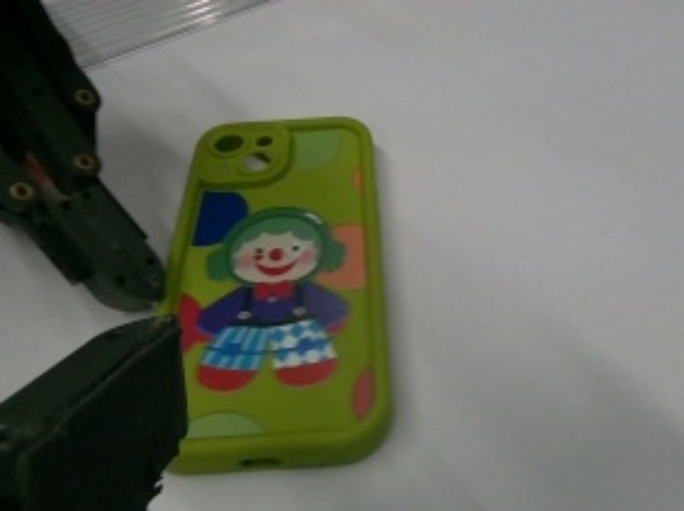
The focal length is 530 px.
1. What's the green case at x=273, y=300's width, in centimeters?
7.2 cm
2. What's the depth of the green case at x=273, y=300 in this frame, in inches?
6.9 in
